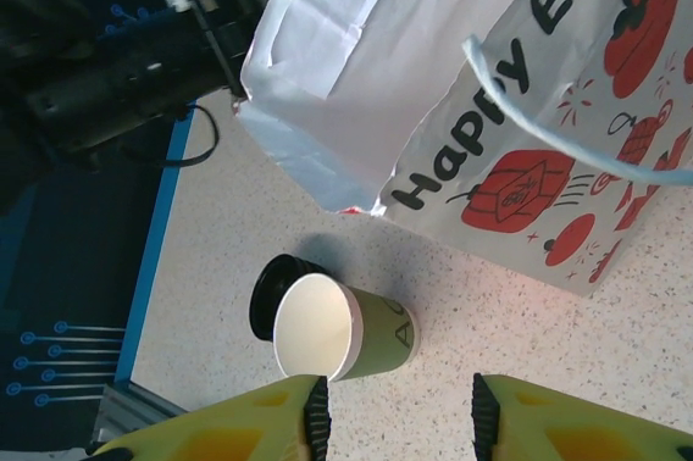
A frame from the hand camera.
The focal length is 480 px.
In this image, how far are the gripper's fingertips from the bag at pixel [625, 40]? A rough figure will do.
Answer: Roughly 170 millimetres.
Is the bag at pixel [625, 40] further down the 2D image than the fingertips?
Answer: No.
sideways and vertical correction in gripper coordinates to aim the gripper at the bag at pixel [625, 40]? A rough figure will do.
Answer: In the end effector's frame, pointing the fingers straight at the bag at pixel [625, 40] calls for a shift of 91 millimetres right and 53 millimetres up.
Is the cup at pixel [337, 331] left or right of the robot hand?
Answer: I'd say left.
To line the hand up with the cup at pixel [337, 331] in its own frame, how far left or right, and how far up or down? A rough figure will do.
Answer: It's 54 millimetres left and 217 millimetres down in the gripper's frame.
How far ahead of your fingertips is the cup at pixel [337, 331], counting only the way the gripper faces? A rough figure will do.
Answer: The cup at pixel [337, 331] is 284 millimetres ahead.
